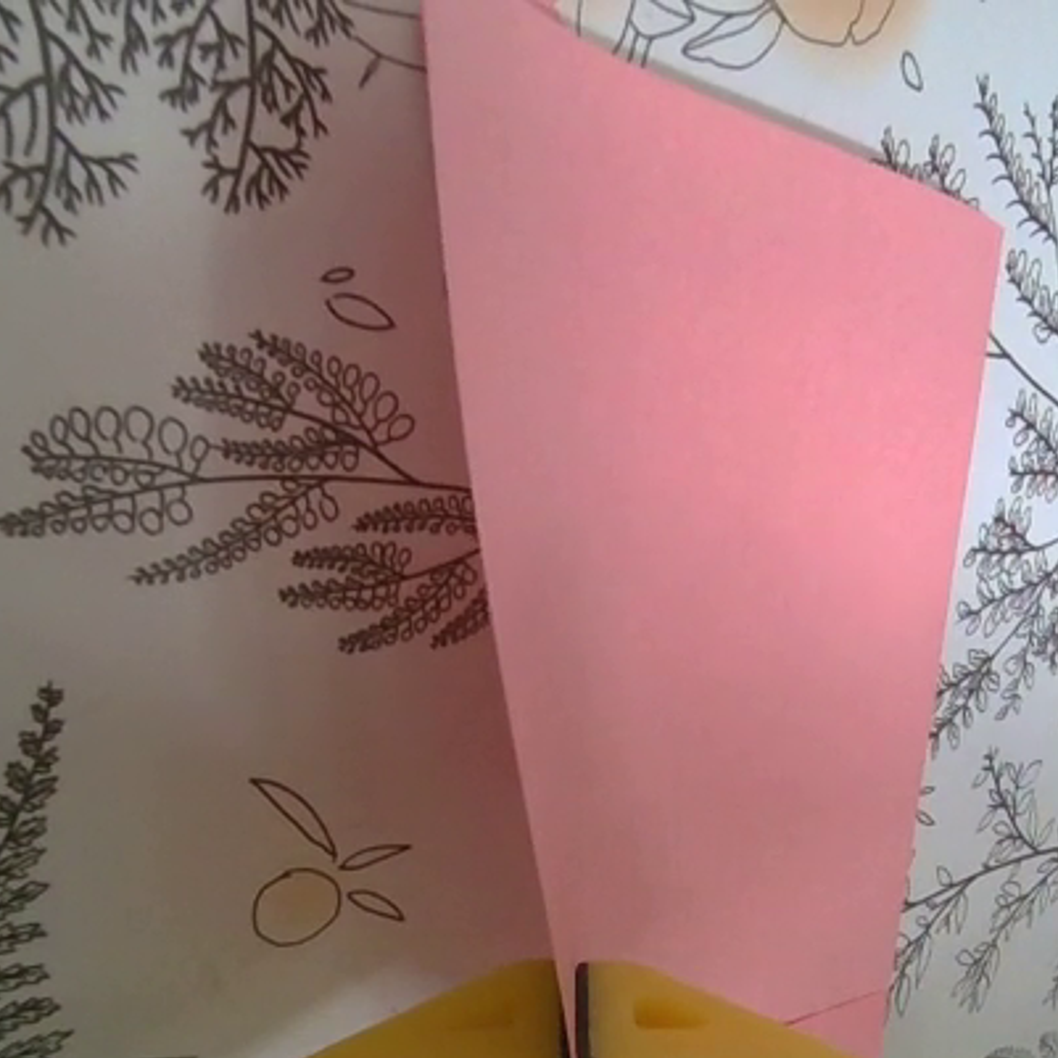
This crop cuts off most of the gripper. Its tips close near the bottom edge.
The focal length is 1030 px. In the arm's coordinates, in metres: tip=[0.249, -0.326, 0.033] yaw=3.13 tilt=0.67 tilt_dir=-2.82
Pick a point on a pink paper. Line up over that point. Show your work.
Pink paper: pixel (718, 323)
Spot straight below the gripper: (469, 928)
Gap right in the picture: about 0.033 m
Gap up in the picture: about 0.061 m
Picture right, in the arm's axes = (cos(yaw), sin(yaw)) = (cos(3.13), sin(3.13)) = (-1.000, 0.012)
Picture up, in the arm's axes = (-sin(yaw), cos(yaw)) = (-0.012, -1.000)
Move = gap right * picture right + gap up * picture up = 0.033 * (-1.000, 0.012) + 0.061 * (-0.012, -1.000) = (-0.034, -0.061) m
New position = tip + move = (0.249, -0.326) + (-0.034, -0.061) = (0.215, -0.387) m
Distance to move = sqrt((-0.034)^2 + (-0.061)^2) = 0.070 m
Already lined up (within 0.02 m)? 0.070 >= 0.02, so no
